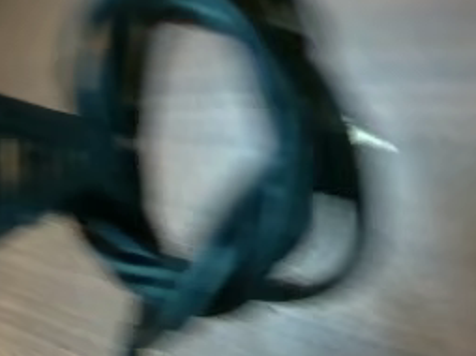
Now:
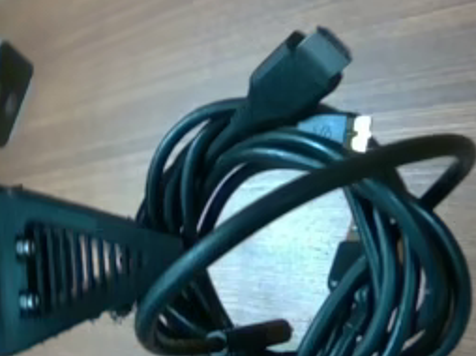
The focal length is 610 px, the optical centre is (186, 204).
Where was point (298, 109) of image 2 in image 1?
moved
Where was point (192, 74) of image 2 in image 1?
hidden
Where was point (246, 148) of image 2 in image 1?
moved
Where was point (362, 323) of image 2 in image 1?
moved
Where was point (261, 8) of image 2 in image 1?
out of view
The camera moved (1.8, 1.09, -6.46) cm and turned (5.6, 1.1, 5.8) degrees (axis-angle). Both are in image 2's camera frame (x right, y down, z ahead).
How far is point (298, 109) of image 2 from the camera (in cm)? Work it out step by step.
Same point in image 1: it moved, so can't triangulate
Depth by eye ≈ 19.6 cm
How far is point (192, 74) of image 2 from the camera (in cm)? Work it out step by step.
Same point in image 1: hidden, so can't triangulate
Depth by eye ≈ 54.4 cm
